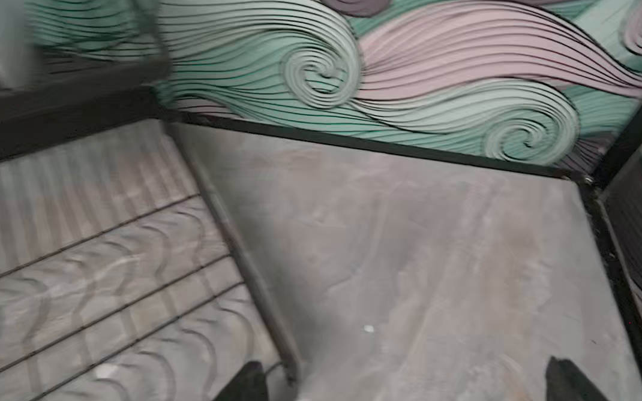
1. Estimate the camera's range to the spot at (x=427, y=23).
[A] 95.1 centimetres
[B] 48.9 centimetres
B
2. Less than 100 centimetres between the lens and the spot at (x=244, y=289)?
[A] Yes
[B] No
A
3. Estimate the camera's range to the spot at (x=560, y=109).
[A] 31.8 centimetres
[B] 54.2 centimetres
B
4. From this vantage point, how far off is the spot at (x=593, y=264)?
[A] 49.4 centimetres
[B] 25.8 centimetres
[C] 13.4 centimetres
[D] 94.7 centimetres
A
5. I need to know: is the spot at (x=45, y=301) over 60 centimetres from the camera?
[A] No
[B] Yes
A
